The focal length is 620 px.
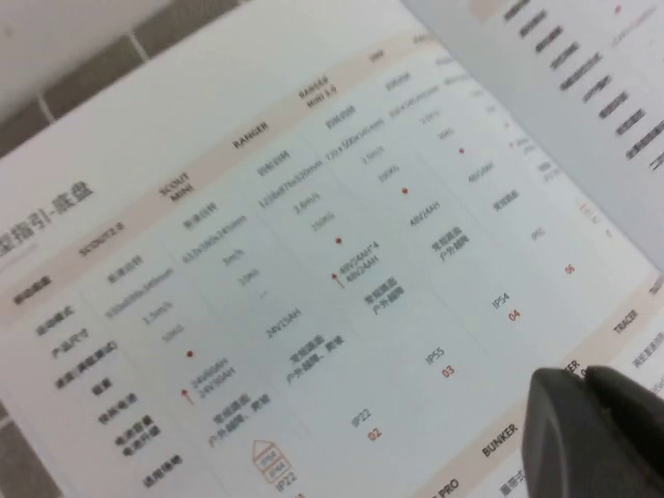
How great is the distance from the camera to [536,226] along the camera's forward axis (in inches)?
9.15

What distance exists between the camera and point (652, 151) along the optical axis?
0.779 ft

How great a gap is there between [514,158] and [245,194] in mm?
103

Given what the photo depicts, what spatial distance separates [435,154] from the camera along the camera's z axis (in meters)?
0.241

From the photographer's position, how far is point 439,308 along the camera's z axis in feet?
0.747

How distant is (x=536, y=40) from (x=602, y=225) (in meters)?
0.078

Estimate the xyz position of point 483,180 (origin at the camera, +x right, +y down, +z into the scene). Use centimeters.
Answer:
(5.9, -2.9, 23.8)

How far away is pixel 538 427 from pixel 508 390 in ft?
0.389

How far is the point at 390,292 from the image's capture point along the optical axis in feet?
0.754

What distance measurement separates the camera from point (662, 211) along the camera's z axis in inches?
9.21

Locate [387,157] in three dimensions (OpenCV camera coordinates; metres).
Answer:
(0.023, -0.039, 0.242)

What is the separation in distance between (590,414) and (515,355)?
0.442 feet

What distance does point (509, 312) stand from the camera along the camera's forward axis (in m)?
0.226

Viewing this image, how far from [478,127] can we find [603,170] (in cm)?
4.8

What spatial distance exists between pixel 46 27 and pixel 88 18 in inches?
0.67

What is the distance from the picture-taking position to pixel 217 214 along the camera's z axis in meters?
0.241

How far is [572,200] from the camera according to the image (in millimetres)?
234

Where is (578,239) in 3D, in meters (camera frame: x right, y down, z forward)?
(0.092, -0.007, 0.231)
